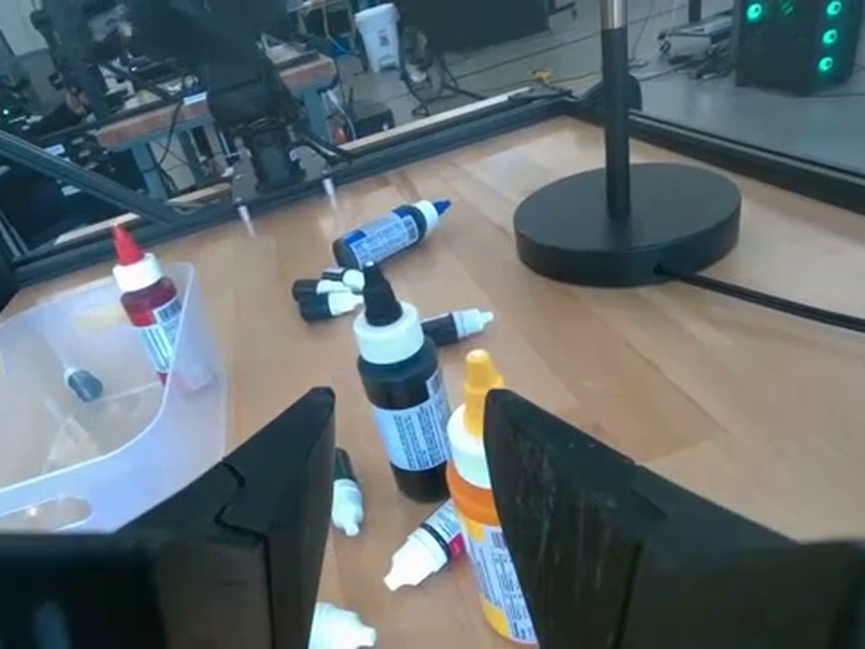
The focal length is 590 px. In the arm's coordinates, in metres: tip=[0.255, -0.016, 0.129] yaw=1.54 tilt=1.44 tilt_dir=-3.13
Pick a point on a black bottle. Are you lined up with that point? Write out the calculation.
Black bottle: at (399, 388)
Where the gripper would land if lowered vertically: below the picture
Offset right in the picture ≈ -0.013 m
Offset up in the picture ≈ 0.111 m
Picture right, in the arm's axes = (cos(yaw), sin(yaw)) = (cos(1.54), sin(1.54)) = (0.031, 1.000)
Picture up, in the arm's axes = (-sin(yaw), cos(yaw)) = (-1.000, 0.031)
Move = offset right × picture right + offset up × picture up = -0.013 × (0.031, 1.000) + 0.111 × (-1.000, 0.031) = (-0.111, -0.010) m
Target = tip + move = (0.255, -0.016) + (-0.111, -0.010) = (0.144, -0.026) m
Length of the move = √((-0.111)² + (-0.010)²) = 0.111 m
Lined up (within 0.02 m)? 0.111 ≥ 0.02, so no
